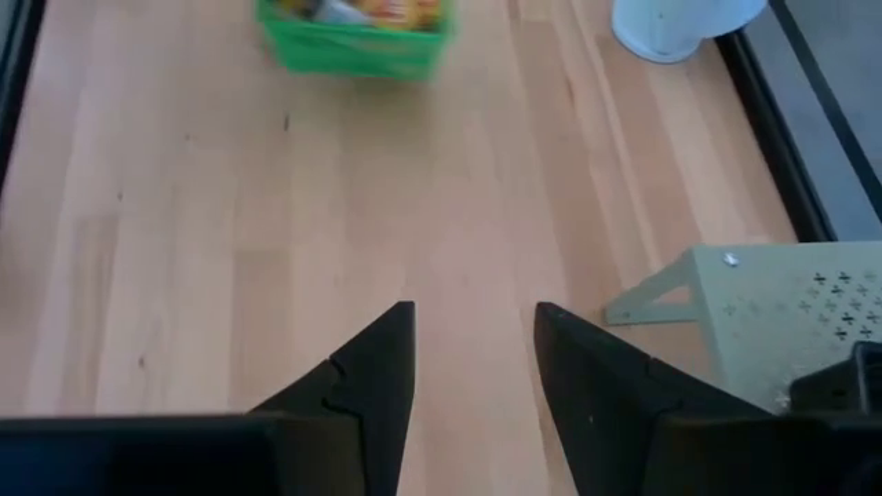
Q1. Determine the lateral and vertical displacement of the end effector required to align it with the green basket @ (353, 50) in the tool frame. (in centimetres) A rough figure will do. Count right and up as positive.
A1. -9, 8

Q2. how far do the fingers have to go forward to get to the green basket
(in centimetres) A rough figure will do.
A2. 33

